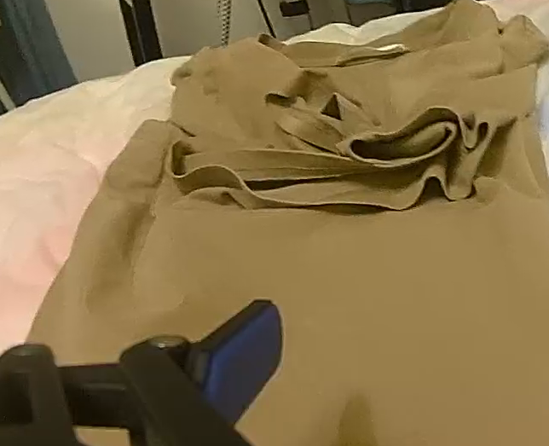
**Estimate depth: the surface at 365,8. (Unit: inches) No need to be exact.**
48

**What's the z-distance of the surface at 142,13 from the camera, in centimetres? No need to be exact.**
118

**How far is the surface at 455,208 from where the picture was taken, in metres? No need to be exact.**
0.29

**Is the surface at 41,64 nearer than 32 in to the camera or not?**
no

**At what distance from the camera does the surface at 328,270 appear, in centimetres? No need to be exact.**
29

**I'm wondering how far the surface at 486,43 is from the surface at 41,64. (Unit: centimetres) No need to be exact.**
194

